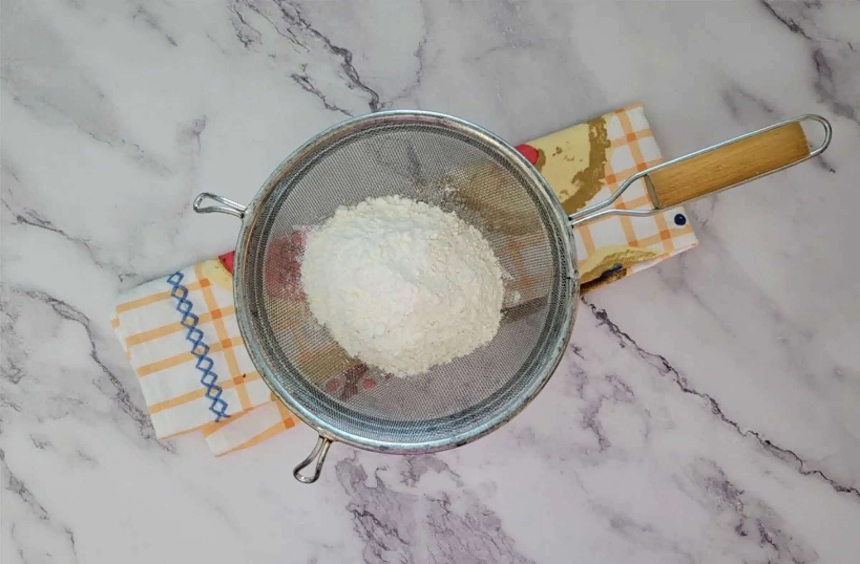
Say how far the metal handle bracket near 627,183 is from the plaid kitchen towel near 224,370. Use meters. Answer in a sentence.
From the metal handle bracket near 627,183 to the plaid kitchen towel near 224,370 it is 0.295m.
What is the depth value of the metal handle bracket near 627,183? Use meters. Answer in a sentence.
Relative to the camera, the metal handle bracket near 627,183 sits at a depth of 0.593m.
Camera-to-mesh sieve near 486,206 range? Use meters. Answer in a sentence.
The z-distance from the camera to the mesh sieve near 486,206 is 0.679m.
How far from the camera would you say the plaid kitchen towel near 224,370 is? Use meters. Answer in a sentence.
The camera sees the plaid kitchen towel near 224,370 at a depth of 0.694m.
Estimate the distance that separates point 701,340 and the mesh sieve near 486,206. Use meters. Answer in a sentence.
The distance of point 701,340 from the mesh sieve near 486,206 is about 0.185m.
